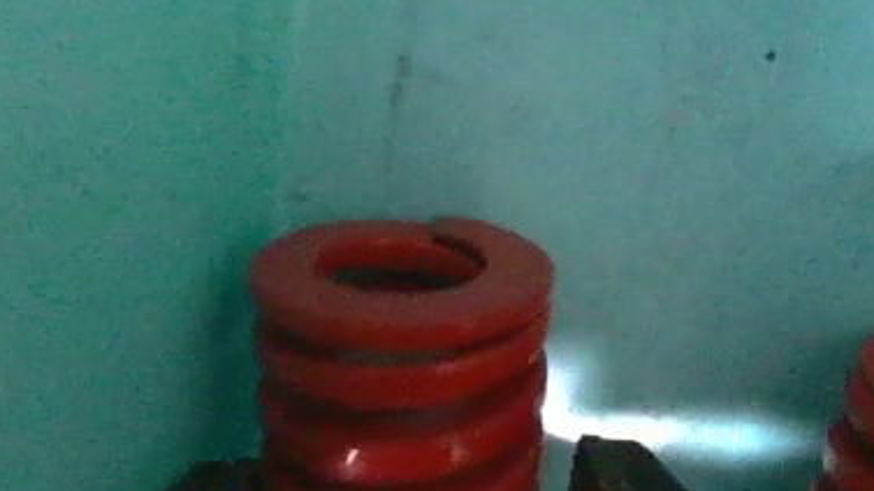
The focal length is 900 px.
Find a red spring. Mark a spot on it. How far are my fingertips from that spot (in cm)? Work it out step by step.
Where the fingertips would meet: pixel (400, 489), depth ~ 9.6 cm
Red spring: pixel (402, 327), depth ~ 7.4 cm
Ahead = object depth - fingertip depth = 7.4 - 9.6 = -2.2 cm
Right of the fingertips ~ 0.0 cm
Down from the fingertips ~ -2.1 cm
Distance = sqrt(ahead**2 + right**2 + down**2) = sqrt((-2.2)**2 + 0.0**2 + (-2.1)**2) = 3.0 cm
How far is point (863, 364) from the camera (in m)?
0.087
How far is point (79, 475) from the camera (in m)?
0.066
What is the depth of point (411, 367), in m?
0.074
